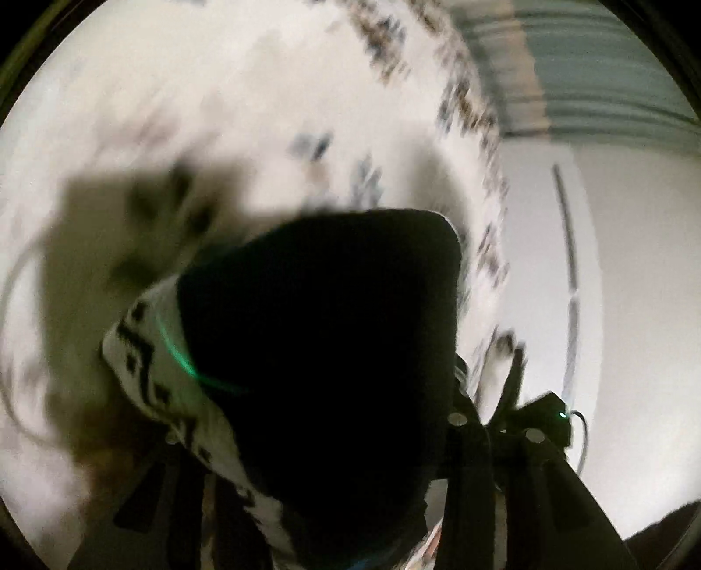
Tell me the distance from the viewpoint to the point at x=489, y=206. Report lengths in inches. Its depth is about 24.1 in.
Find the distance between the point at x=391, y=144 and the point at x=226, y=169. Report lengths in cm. Around 18.4 cm.
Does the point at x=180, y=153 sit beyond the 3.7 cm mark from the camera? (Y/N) Y.
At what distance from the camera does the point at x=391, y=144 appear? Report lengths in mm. I'd say 233 mm.
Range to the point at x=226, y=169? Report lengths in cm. Somewhere near 10.8 cm.
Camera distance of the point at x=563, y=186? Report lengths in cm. About 89.1 cm.
